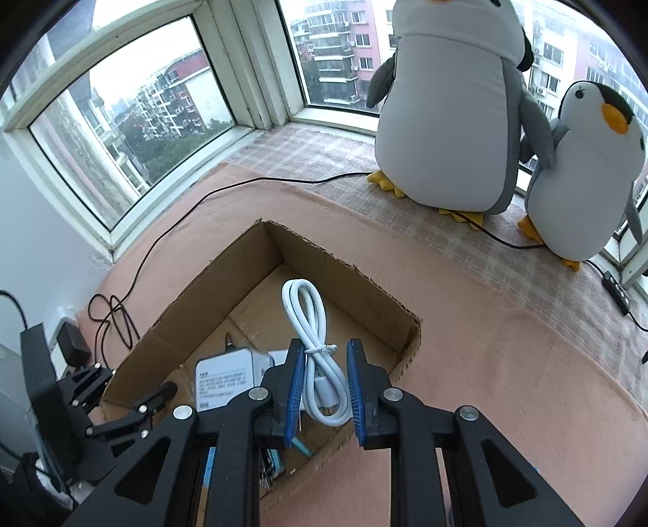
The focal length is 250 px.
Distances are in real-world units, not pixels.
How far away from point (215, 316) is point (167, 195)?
324 millimetres

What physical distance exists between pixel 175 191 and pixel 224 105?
21.4cm

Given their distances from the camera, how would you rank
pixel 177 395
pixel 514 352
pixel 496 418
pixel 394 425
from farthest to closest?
pixel 177 395, pixel 514 352, pixel 496 418, pixel 394 425

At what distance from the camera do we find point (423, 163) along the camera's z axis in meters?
0.224

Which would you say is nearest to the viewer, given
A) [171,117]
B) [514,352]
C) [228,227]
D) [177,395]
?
[514,352]

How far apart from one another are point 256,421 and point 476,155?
25.8 centimetres

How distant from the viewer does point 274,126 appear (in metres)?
0.462

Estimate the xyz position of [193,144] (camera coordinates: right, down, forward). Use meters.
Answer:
(-0.273, -0.282, 0.408)

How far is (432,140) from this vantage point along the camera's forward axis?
0.198 meters

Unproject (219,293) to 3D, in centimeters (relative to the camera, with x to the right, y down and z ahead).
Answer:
(-9.9, 1.1, 22.0)

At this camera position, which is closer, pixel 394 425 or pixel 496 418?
pixel 394 425

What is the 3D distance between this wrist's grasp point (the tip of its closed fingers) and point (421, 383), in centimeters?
10.4

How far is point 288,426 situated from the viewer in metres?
0.068

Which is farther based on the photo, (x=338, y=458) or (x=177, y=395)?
(x=177, y=395)

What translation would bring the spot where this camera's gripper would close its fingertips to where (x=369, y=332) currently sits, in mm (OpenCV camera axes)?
(36, 6, 76)

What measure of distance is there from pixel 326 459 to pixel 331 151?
0.399 metres

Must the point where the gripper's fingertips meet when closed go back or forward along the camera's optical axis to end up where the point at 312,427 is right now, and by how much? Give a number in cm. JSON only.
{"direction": "forward", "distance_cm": 4.5}

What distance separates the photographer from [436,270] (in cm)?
22.8

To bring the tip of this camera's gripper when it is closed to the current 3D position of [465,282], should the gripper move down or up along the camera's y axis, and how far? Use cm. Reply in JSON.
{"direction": "up", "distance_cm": 3.6}

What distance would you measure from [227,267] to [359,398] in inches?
6.90

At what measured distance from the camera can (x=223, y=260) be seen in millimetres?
206

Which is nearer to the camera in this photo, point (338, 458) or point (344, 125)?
point (338, 458)

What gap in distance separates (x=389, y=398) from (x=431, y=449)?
0.99 inches

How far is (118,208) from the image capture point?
1.139 feet

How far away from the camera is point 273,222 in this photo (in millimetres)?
207

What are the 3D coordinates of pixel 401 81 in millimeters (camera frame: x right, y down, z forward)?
(75, -197, 180)

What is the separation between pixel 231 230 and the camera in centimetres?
30.8
